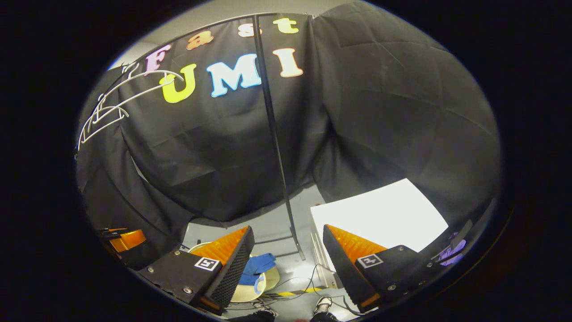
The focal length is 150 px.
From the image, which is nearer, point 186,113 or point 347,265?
point 347,265

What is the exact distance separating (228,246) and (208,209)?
121.3 centimetres

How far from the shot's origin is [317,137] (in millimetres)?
1060

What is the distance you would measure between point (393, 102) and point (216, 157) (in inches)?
42.73

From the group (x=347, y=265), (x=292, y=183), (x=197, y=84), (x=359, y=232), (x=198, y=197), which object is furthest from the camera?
(x=292, y=183)

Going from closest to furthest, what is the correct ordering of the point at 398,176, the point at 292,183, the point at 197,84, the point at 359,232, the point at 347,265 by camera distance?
the point at 347,265
the point at 359,232
the point at 398,176
the point at 197,84
the point at 292,183

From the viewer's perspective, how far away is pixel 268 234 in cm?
103.8

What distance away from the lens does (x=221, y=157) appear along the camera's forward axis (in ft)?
3.00

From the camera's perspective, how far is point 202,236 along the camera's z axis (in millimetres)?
982

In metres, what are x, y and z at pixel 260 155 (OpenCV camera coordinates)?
(-0.194, -0.071, 1.008)

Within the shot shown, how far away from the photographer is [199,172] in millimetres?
899

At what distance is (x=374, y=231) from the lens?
34.8 centimetres

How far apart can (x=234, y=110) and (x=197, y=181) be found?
646mm

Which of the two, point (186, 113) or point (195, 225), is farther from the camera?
point (195, 225)

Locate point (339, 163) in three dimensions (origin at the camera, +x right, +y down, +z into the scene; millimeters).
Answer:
(419, -6, 1084)

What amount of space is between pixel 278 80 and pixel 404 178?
0.96 meters

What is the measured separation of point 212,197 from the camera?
1.03 m

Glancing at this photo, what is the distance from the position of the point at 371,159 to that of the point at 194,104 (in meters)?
1.16

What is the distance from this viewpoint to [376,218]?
1.283ft

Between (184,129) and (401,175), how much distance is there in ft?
4.22

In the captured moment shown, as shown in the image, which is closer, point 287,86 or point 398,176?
point 398,176

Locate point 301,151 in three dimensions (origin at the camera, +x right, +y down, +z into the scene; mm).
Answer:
(112, -119, 1128)

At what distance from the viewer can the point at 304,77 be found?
2.640 ft
